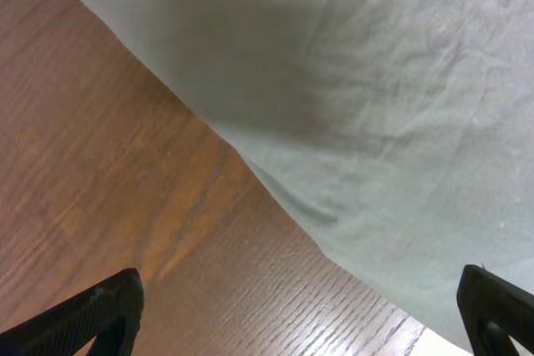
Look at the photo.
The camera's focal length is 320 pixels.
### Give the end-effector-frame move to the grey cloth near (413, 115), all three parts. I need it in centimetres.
right by 6.6; up by 2.7; forward by 11.2

